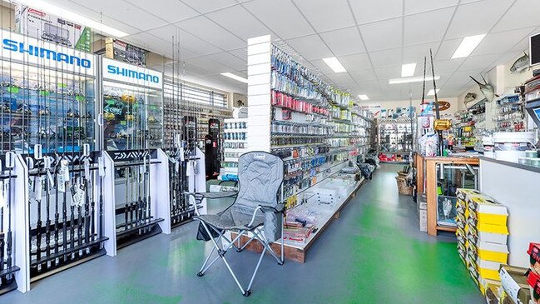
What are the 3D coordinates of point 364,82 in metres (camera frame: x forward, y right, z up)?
(8.98, 3.23, 2.35)

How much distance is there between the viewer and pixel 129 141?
402 centimetres

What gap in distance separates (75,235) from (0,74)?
76.8 inches

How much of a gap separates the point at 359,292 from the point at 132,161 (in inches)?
122

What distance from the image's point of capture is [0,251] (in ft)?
7.38

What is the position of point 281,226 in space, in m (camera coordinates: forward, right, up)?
(2.53, 0.11, -0.72)

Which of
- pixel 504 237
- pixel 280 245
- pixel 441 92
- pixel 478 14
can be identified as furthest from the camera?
pixel 441 92

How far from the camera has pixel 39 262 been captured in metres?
2.40

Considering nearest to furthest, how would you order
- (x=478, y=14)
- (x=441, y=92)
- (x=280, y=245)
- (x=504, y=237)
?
1. (x=504, y=237)
2. (x=280, y=245)
3. (x=478, y=14)
4. (x=441, y=92)

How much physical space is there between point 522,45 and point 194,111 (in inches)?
308

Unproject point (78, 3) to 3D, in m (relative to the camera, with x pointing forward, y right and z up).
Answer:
(3.67, -2.67, 2.06)

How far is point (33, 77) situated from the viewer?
3299 millimetres

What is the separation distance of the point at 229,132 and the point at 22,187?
3.65 metres

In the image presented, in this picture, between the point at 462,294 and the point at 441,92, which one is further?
the point at 441,92

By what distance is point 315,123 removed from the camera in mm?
4234

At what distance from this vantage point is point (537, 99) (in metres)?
1.92

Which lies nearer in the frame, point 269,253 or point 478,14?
point 269,253

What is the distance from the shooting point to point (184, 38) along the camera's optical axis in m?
5.02

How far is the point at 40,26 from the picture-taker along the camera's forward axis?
2.93 m

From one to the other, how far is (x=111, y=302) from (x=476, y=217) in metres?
3.05

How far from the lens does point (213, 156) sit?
8008mm

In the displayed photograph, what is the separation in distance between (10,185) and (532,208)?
405 cm

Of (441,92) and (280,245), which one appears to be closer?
(280,245)
